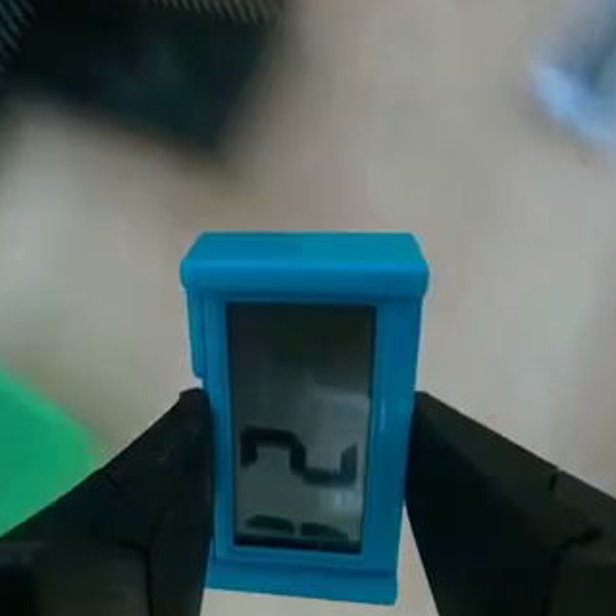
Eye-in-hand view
the blue rectangular block grip opening ... 3.0 cm.
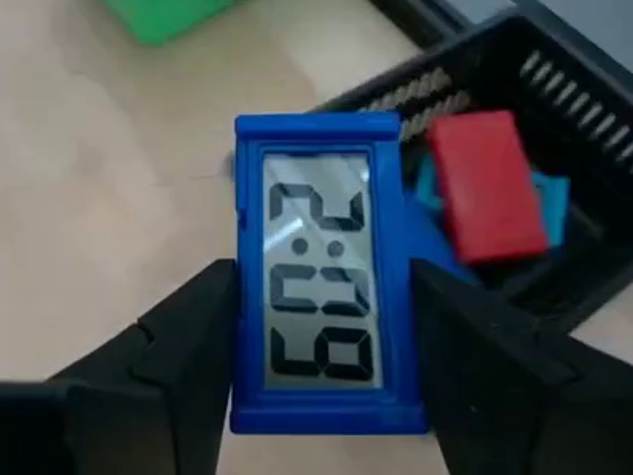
the smooth red block grip opening ... 3.7 cm.
